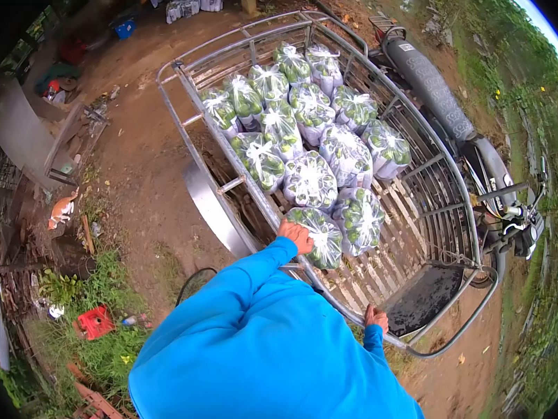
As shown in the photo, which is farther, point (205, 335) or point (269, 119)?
point (269, 119)

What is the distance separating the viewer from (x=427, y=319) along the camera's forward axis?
0.650 m

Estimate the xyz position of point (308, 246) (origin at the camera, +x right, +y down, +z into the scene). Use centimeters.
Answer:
(8.6, 10.9, 62.6)

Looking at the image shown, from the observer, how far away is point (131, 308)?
129.6 cm

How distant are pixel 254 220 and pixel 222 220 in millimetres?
335

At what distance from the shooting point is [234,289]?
38.1 centimetres

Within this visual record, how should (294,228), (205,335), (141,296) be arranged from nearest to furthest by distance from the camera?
(205,335) → (294,228) → (141,296)

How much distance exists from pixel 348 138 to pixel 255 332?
3.126ft

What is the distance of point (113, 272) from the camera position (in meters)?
1.286

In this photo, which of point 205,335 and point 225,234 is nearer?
point 205,335

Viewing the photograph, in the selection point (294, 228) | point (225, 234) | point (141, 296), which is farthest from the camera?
point (141, 296)

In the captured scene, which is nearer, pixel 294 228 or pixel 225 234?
pixel 294 228

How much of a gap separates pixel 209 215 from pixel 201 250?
2.321ft

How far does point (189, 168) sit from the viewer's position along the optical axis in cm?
80.9

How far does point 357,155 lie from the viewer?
3.077 ft

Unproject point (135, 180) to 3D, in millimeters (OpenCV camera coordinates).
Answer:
(-1141, -243, 1410)

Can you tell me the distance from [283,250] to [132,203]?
4.776 ft

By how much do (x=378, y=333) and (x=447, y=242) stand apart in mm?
723

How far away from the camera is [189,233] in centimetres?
137.0

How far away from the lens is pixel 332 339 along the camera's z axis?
25.3 centimetres

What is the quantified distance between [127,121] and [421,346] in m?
3.338

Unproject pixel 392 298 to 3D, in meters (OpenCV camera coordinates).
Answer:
(0.630, 0.487, 0.998)

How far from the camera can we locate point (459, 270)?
73.9cm
